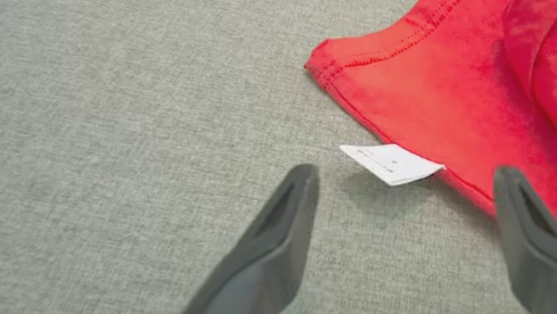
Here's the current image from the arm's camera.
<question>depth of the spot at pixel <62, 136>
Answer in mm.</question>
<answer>180 mm, roughly.</answer>
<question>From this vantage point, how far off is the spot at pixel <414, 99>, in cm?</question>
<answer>Its depth is about 18.3 cm.</answer>
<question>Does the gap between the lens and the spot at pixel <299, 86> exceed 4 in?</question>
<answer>yes</answer>
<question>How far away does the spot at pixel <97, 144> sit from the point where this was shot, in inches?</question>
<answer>Close to 7.0 in.</answer>
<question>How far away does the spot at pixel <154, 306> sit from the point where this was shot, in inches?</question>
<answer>5.5 in, roughly.</answer>
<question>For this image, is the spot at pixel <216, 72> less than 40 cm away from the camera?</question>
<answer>yes</answer>
